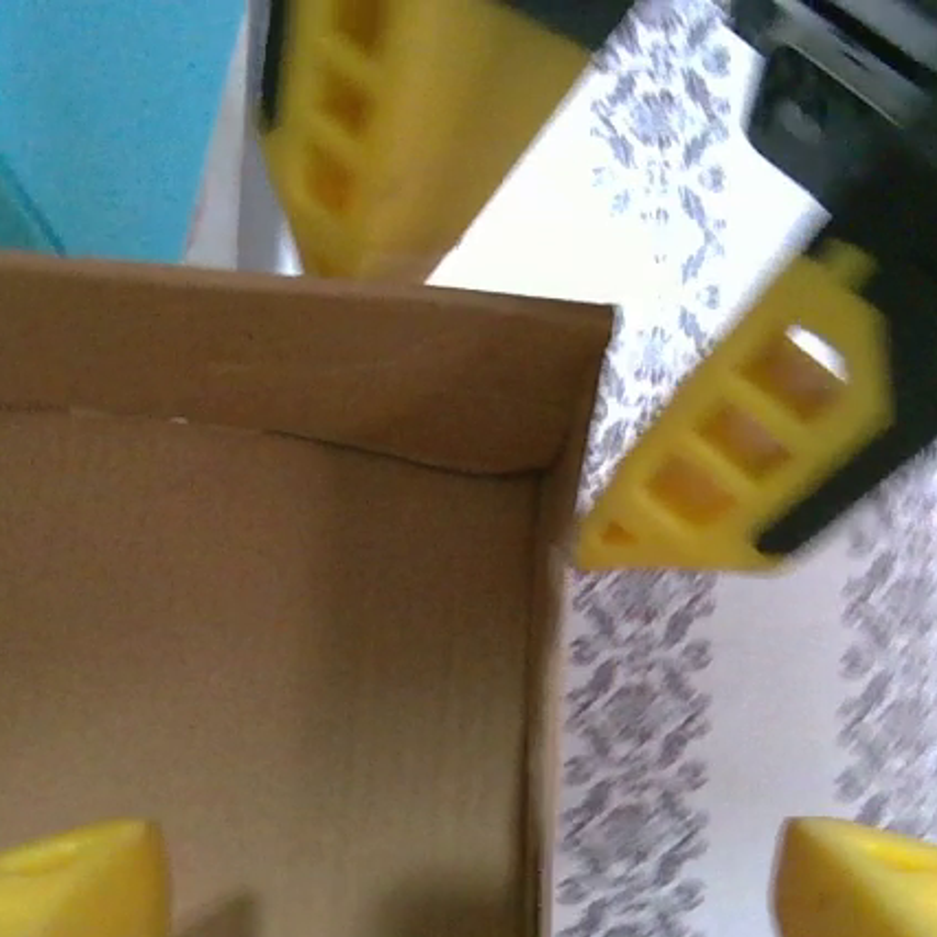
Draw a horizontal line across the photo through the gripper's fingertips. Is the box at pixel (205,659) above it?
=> yes
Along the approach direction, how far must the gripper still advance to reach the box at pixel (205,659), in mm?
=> roughly 59 millimetres
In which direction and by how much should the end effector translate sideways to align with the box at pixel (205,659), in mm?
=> 47 millimetres left
